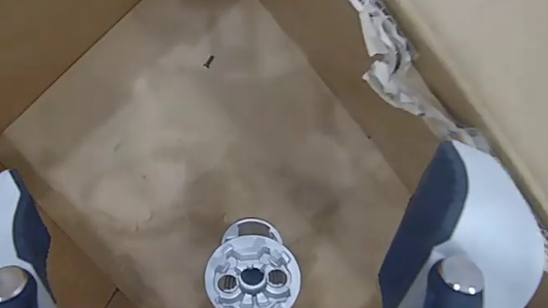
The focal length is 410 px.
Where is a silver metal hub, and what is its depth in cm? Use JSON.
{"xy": [252, 276], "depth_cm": 23.9}
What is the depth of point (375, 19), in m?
0.129
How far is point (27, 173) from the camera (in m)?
0.291
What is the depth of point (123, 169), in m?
0.291
